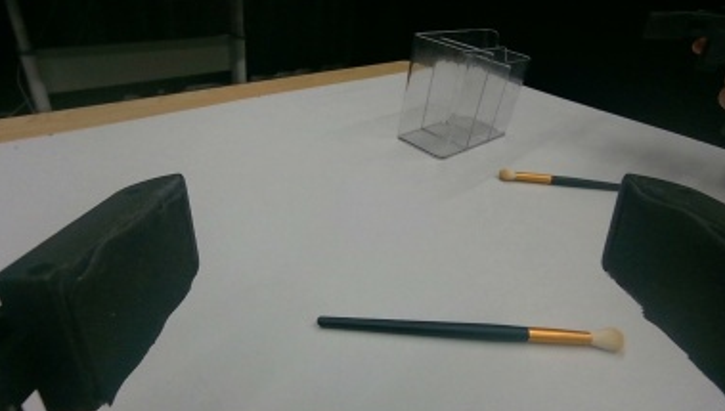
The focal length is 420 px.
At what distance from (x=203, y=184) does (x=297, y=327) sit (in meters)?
0.153

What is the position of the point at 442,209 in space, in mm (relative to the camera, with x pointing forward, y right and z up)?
(320, 62, -3)

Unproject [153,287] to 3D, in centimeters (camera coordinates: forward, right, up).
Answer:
(7.0, -3.5, -1.4)

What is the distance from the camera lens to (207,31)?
177.2cm

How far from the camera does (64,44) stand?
1.465 metres

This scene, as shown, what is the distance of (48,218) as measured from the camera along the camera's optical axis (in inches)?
10.06

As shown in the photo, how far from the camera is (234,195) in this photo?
30.2 centimetres

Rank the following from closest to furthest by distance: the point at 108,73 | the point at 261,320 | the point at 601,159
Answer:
1. the point at 261,320
2. the point at 601,159
3. the point at 108,73

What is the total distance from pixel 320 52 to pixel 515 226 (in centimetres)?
261.0

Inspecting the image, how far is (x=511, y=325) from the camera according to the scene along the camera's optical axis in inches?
8.57

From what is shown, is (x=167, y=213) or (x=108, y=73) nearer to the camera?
(x=167, y=213)

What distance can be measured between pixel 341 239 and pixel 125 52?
166.3cm

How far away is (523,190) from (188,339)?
289 mm

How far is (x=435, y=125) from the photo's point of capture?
0.389 m

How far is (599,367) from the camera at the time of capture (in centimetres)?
20.7

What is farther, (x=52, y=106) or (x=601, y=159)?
(x=52, y=106)

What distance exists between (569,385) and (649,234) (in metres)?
0.156

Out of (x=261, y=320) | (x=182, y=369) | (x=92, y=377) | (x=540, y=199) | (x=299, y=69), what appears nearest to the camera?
(x=92, y=377)

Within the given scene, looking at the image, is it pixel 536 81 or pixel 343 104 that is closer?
pixel 343 104

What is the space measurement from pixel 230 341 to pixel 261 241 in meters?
0.077

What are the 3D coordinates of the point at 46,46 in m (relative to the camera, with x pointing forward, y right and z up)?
(1.419, -1.069, 0.538)

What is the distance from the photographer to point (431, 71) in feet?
1.210

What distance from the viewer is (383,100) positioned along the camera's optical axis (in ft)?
1.709
